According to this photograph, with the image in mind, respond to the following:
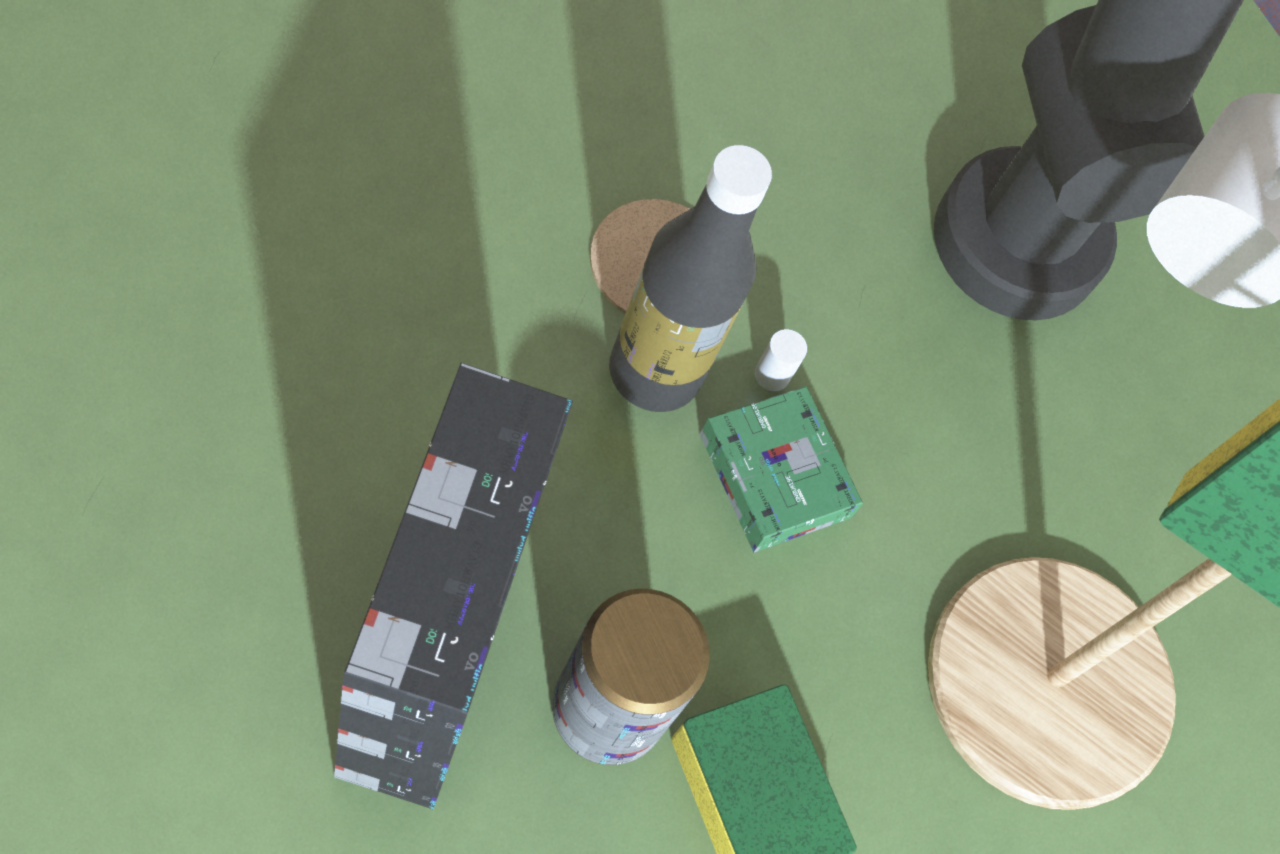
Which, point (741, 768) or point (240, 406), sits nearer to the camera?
point (741, 768)

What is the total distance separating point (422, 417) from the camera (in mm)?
1036

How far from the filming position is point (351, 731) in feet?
2.759

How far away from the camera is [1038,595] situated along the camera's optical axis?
104.7cm

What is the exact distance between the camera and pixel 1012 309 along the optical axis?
3.694 ft

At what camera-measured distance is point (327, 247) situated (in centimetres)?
107.0

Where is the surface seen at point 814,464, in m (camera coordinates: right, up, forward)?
(0.105, -0.023, 1.041)

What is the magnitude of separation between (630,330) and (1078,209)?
0.903 ft

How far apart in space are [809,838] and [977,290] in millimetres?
387

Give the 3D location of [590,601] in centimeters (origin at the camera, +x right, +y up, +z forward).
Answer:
(-2.9, -10.2, 100.8)

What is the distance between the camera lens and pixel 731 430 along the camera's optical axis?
1040 millimetres

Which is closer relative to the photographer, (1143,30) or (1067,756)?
(1143,30)

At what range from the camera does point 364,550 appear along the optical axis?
99.6cm

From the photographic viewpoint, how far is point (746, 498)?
1.024m

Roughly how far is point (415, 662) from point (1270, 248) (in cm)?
45.1

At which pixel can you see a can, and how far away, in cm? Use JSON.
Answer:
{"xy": [629, 676], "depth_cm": 86.7}

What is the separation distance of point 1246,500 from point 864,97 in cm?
65.3
